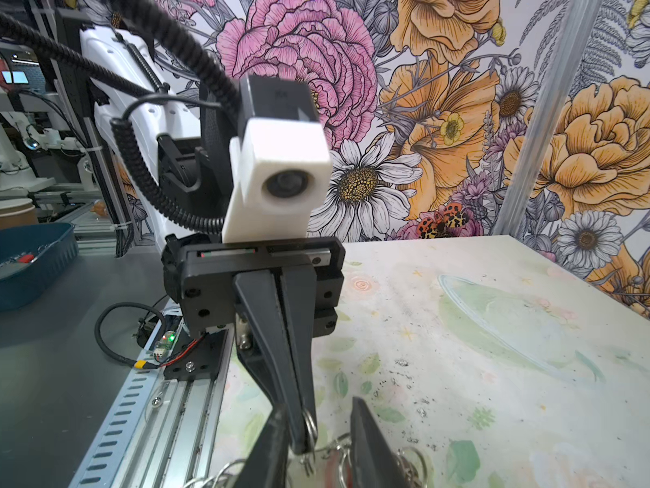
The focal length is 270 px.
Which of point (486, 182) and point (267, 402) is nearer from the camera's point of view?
point (267, 402)

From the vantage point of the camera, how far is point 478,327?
17.86 inches

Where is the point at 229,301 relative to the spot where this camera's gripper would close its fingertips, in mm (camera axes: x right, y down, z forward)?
(-52, -24, 63)

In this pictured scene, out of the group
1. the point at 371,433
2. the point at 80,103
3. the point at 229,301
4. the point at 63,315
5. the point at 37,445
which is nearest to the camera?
the point at 371,433

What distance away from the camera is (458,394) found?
1.135 ft

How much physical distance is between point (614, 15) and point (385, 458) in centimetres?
89.2

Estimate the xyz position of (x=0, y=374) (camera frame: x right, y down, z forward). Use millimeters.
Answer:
(-437, 163, 347)

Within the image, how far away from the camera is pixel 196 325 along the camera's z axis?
0.532 feet

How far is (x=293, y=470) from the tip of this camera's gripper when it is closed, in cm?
24.3

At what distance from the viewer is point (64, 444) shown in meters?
0.279

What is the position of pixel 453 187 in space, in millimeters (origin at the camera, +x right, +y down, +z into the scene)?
(344, -139, 751)

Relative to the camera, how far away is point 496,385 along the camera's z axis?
359mm

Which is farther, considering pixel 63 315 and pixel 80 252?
pixel 80 252

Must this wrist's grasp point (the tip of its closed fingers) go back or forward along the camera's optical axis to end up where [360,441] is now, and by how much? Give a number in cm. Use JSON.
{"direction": "back", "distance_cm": 2.3}

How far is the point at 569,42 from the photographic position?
63.5cm

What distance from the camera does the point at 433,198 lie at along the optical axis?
75.6 cm

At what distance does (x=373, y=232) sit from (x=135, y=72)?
0.594 meters

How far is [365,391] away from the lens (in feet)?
1.135

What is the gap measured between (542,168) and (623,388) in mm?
531

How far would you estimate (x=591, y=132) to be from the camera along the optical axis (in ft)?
2.017

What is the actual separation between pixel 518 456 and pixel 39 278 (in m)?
0.761

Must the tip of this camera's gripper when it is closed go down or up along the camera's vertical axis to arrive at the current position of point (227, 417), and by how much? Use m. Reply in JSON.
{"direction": "down", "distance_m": 0.136}

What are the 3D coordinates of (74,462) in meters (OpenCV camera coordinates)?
(-0.259, 0.211, 0.265)

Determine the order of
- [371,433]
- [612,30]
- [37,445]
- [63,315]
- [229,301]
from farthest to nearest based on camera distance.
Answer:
[612,30], [63,315], [37,445], [229,301], [371,433]

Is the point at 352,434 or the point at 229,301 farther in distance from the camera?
the point at 229,301

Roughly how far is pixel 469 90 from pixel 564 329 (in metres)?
0.507

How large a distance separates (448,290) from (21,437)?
64.2cm
